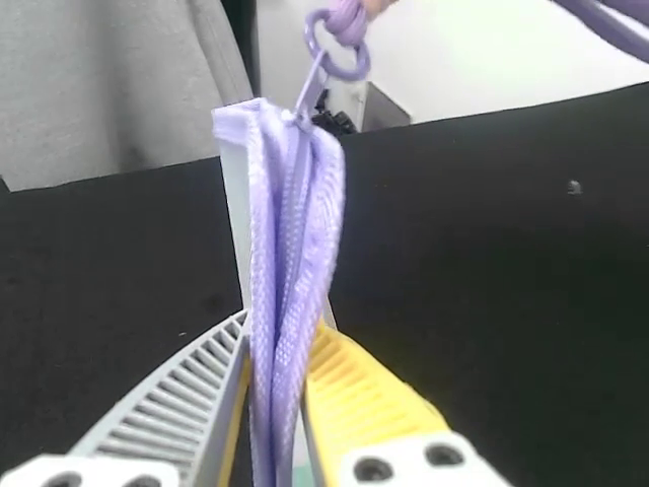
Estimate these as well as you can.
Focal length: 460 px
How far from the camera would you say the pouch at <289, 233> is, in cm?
Approximately 10.8 centimetres.
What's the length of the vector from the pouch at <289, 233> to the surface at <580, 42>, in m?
They're about 0.763 metres apart.
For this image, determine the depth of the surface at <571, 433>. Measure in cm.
23.8 centimetres from the camera.
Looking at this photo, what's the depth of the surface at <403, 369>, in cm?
Close to 27.1 centimetres.
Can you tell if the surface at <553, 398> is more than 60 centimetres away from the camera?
No
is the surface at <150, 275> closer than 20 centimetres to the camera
No
